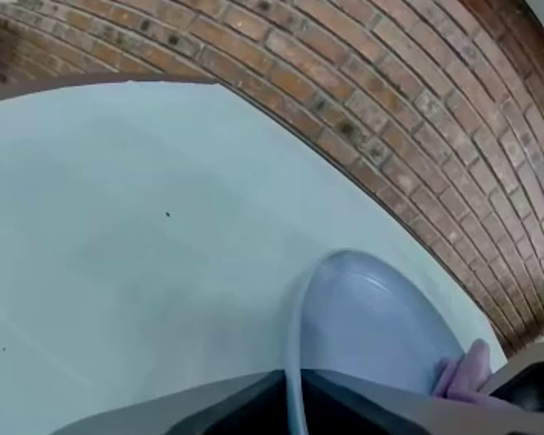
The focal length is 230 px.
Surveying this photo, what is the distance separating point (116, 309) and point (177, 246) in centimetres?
5.3

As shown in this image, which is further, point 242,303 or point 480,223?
point 480,223

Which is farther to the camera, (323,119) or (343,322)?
(323,119)

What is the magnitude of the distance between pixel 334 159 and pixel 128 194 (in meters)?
0.542

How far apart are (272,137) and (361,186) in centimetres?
31.3

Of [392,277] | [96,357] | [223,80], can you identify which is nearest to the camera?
[96,357]

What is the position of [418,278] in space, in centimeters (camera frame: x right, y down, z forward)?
(26.6, 10.5, 36.3)

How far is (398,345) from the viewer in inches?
6.85

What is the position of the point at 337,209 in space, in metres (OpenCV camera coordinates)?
(0.098, -0.013, 0.343)

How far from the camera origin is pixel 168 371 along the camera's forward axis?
0.265ft

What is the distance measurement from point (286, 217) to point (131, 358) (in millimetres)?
184

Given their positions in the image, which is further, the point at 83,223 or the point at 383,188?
the point at 383,188

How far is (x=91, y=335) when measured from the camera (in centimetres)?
7.3

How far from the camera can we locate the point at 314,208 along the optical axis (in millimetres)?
295

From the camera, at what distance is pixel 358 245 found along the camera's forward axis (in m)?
0.297

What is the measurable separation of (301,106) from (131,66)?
1.665 ft

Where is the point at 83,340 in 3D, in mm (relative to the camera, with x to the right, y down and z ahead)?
(-76, 45, 70)

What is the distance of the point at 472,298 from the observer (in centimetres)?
68.0

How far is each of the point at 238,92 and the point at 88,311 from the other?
0.605m

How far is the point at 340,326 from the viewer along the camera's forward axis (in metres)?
0.149

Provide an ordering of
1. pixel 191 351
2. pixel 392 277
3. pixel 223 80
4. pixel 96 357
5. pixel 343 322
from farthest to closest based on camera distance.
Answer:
pixel 223 80 → pixel 392 277 → pixel 343 322 → pixel 191 351 → pixel 96 357

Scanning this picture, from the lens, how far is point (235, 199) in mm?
207

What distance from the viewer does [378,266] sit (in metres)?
0.210
